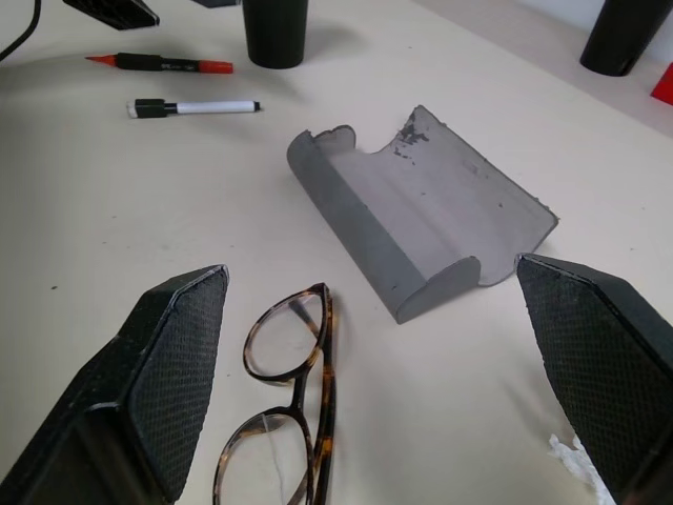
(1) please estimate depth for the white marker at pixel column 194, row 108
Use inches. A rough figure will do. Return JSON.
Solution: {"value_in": 14}
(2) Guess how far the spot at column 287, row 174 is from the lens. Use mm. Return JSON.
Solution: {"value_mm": 314}
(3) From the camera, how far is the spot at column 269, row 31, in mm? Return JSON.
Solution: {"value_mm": 399}
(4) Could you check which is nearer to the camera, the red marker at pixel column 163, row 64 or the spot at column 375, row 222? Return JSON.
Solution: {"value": "spot at column 375, row 222"}
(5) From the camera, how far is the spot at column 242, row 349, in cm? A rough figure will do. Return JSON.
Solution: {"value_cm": 22}
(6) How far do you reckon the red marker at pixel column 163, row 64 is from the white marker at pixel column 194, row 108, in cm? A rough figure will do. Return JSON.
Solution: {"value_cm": 9}
